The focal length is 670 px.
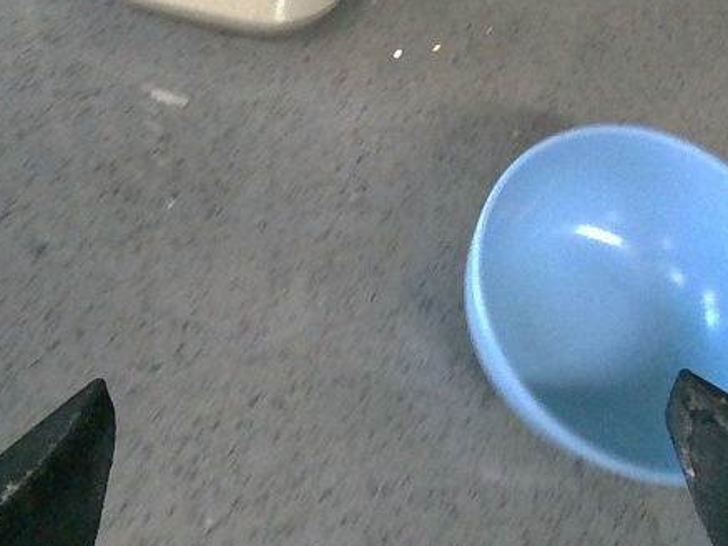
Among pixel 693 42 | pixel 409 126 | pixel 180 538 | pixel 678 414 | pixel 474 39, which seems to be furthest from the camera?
pixel 693 42

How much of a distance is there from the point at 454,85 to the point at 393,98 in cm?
3.4

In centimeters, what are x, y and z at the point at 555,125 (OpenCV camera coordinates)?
(9.4, -7.3, 33.1)

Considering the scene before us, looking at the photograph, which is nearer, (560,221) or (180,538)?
(180,538)

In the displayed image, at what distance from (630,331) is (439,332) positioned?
81 millimetres

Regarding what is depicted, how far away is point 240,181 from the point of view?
0.285 meters

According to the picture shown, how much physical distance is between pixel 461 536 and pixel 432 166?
15.8 cm

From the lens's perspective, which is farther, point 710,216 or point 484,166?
point 484,166

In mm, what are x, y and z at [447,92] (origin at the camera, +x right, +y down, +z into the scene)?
(41, -88, 325)

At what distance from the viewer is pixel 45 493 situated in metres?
0.075

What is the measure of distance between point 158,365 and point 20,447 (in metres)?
0.176

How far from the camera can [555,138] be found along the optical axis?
0.805 ft

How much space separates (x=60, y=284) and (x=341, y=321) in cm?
11.2

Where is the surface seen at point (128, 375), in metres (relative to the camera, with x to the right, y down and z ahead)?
(-0.089, 0.039, 0.247)

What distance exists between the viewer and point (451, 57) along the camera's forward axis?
333mm

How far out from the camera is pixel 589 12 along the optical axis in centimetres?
36.5

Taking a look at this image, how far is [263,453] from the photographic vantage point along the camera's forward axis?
0.248 metres

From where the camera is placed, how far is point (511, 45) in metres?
0.344

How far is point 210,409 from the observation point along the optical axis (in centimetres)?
24.9

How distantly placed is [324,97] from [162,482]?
18.2 cm

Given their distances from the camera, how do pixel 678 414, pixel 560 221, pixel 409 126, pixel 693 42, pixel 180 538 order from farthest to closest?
pixel 693 42
pixel 409 126
pixel 560 221
pixel 180 538
pixel 678 414

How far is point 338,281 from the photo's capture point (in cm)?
27.8

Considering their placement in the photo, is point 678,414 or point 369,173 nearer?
point 678,414
